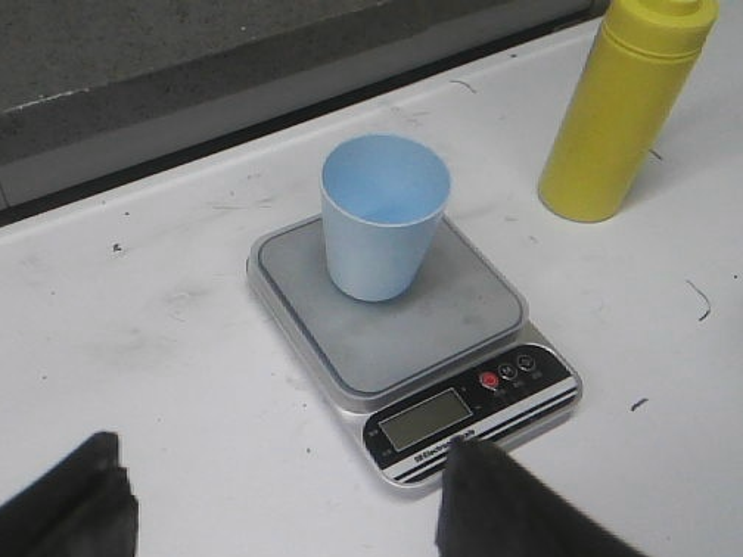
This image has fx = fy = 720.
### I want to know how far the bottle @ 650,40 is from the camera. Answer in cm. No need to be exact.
44 centimetres.

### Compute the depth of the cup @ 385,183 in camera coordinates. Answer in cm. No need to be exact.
44 centimetres.

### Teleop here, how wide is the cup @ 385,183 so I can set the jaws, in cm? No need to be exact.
7 centimetres.

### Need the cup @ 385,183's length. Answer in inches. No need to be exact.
4 inches.

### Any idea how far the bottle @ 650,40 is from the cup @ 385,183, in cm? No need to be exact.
18 centimetres.

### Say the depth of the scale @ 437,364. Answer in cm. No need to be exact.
44 centimetres.

